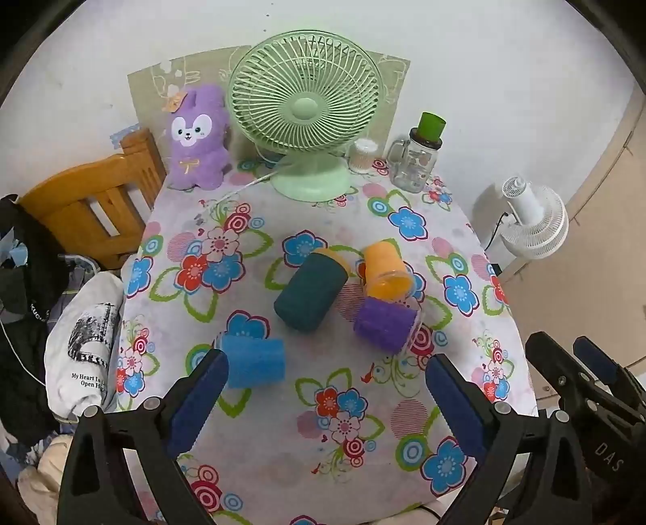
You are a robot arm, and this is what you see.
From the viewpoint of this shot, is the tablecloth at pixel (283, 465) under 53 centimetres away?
Yes
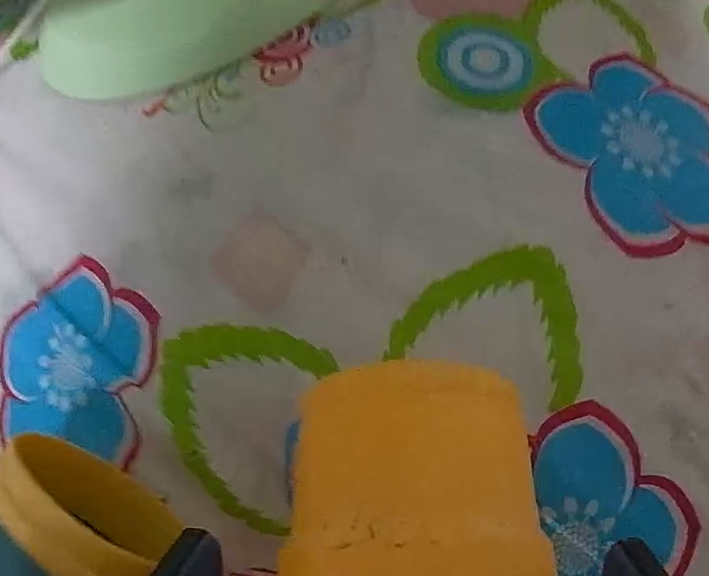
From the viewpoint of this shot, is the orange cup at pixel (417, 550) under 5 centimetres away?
No
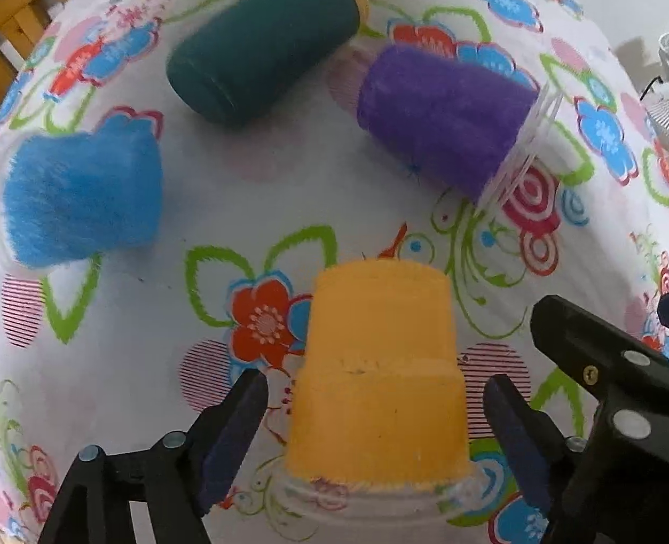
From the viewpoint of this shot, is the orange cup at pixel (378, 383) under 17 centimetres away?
Yes
